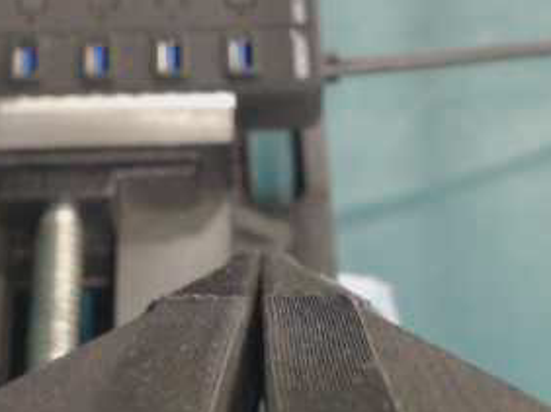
Pick the nearer of the surface at (251, 157) and the surface at (223, 133).
Options: the surface at (223, 133) | the surface at (251, 157)
Answer:
the surface at (223, 133)
Camera-to-hub at (47, 61) range?
Options: 0.546 meters | 1.273 meters | 0.834 meters | 0.358 meters
Answer:
0.358 meters
How far apart, point to point, are the hub at (47, 61) and the surface at (452, 309)?
Options: 0.075 meters | 0.141 meters
Answer:
0.141 meters
Is the separation between the surface at (528, 161) and the camera under 0.2 meters?
Options: No | Yes
Answer:
No
Find the depth of the surface at (63, 301).
Options: 0.333 meters | 0.106 meters | 0.188 meters
Answer:
0.333 meters
What's the camera's distance to the surface at (430, 63)?
Options: 0.227 meters | 1.087 meters | 0.645 meters | 0.383 meters
Answer:
0.383 meters
Range to the surface at (452, 309)?
Options: 0.379 meters | 0.737 meters
Answer:
0.379 meters
